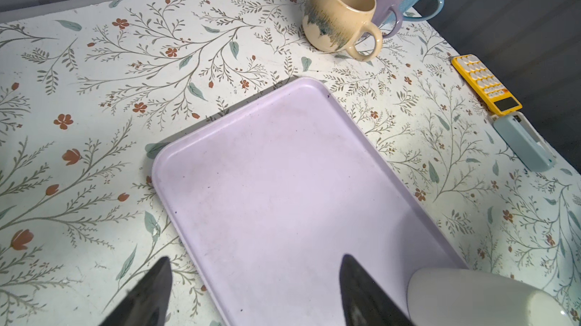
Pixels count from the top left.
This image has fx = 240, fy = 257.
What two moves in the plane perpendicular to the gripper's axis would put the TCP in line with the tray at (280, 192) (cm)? 3.2 cm right, then 10.0 cm down
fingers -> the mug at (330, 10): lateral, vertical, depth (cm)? 11.0 cm right, then 7.8 cm up, then 31.5 cm forward
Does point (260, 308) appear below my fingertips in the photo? Yes
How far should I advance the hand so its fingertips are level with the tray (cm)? Approx. 16.3 cm
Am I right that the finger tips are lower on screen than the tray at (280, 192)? Yes
